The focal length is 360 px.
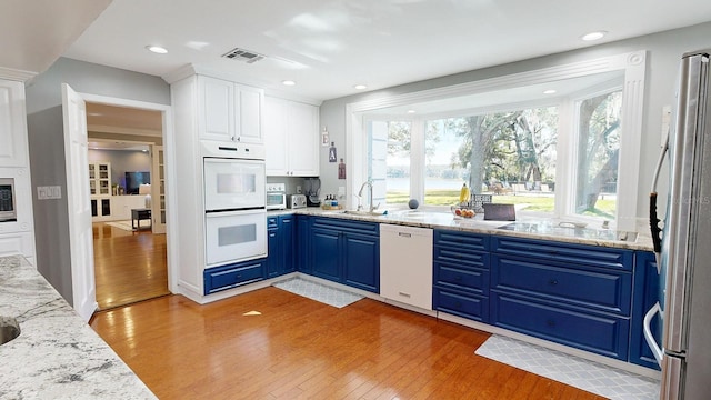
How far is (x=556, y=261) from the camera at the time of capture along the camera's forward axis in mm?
2588

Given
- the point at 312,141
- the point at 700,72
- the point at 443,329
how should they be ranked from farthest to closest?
1. the point at 312,141
2. the point at 443,329
3. the point at 700,72

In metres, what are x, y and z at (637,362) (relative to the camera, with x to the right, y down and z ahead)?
(1.82, 1.05, 2.33)

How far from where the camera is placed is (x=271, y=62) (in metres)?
3.29

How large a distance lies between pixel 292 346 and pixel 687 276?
2.38 m

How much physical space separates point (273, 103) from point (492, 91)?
2505mm

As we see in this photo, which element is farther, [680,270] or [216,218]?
[216,218]

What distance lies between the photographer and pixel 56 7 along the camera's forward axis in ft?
5.18

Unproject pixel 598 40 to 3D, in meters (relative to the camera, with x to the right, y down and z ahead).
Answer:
(1.83, -1.20, 2.71)

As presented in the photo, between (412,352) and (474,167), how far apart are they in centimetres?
225

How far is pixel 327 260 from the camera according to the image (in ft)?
13.7

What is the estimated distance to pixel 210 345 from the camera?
2.78 m

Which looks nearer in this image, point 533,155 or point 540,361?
point 540,361

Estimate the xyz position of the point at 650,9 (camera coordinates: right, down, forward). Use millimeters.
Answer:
(1811, -1169, 2213)

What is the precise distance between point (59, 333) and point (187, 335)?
6.93ft

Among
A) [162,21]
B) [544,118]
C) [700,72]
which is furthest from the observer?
[544,118]

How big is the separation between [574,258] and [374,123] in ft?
9.32

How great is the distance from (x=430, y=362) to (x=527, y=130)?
255cm

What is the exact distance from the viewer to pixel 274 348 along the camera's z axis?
2727 millimetres

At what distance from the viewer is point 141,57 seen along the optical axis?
312 centimetres

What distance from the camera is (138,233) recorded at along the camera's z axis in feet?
26.6

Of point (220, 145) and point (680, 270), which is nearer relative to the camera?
point (680, 270)

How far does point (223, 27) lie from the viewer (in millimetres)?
2506
